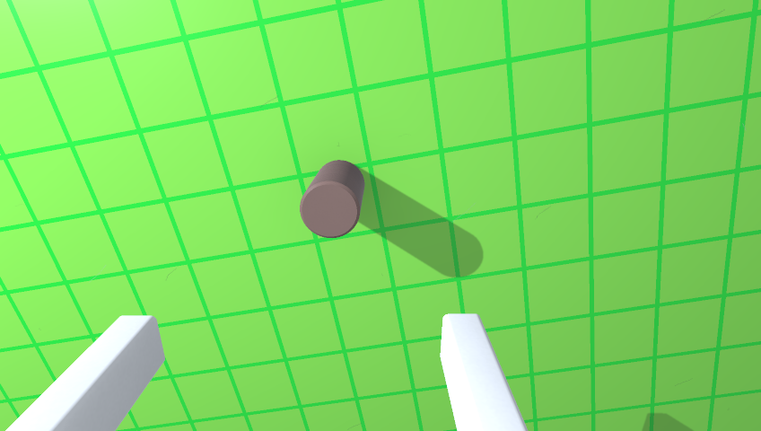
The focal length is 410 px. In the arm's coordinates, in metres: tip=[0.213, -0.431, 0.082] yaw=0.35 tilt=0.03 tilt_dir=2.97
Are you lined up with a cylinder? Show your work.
Cylinder: at (333, 199)
Spot straight below the gripper: (339, 216)
Gap right in the image ≈ -0.003 m
Gap up in the image ≈ 0.009 m
Image right, in the arm's axes = (cos(yaw), sin(yaw)) = (cos(0.35), sin(0.35)) = (0.939, 0.343)
Image up, in the arm's axes = (-sin(yaw), cos(yaw)) = (-0.343, 0.939)
Move = gap right × image right + gap up × image up = -0.003 × (0.939, 0.343) + 0.009 × (-0.343, 0.939) = (-0.006, 0.007) m
Target = tip + move = (0.213, -0.431) + (-0.006, 0.007) = (0.207, -0.424) m
Length of the move = √((-0.006)² + 0.007²) = 0.009 m
Lined up (within 0.02 m)? 0.009 < 0.02, so yes
